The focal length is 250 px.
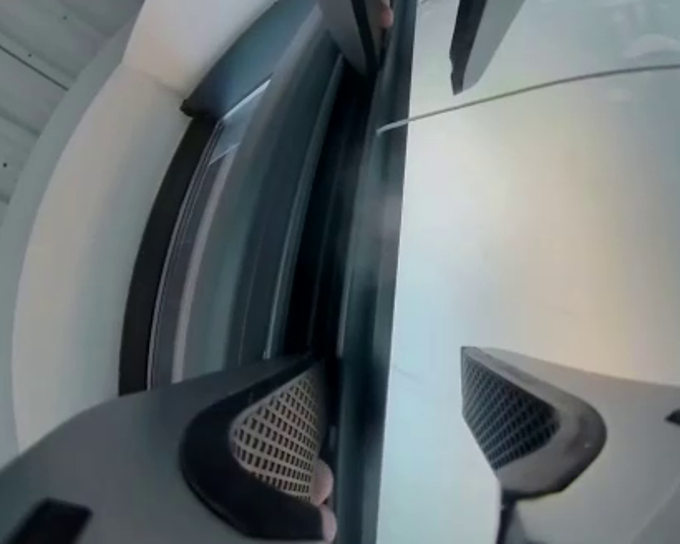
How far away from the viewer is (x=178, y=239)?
25.97 inches

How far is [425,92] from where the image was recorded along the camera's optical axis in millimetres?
190

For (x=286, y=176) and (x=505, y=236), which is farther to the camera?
(x=505, y=236)

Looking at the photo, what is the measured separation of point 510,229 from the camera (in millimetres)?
126

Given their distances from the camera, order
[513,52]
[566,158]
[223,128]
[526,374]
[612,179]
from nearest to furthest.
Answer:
[526,374]
[612,179]
[566,158]
[513,52]
[223,128]

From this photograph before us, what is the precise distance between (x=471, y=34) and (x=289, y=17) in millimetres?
471

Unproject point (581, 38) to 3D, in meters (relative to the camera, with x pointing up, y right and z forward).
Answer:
(0.197, 0.195, 0.092)

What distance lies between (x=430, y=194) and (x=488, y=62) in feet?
0.32

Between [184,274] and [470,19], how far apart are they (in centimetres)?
77.4

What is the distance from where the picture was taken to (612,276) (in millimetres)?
83

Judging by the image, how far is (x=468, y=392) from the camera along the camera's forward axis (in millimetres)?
93

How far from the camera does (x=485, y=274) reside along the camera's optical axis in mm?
133

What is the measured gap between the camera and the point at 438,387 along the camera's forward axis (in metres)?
0.14

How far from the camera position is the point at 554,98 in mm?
111

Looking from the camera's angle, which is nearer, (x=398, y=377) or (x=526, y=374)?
(x=526, y=374)

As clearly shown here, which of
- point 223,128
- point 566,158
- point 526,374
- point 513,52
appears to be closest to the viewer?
point 526,374

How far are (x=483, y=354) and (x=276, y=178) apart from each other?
11.4cm

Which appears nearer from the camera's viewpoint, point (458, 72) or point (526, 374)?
point (526, 374)

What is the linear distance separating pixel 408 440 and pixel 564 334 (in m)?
0.11

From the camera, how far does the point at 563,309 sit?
0.329 feet

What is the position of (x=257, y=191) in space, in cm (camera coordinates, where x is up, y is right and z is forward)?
(3.3, -3.6, 10.4)

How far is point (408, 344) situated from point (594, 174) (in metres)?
0.16

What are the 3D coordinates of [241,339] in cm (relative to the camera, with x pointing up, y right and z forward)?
(-2.6, -3.8, 9.6)
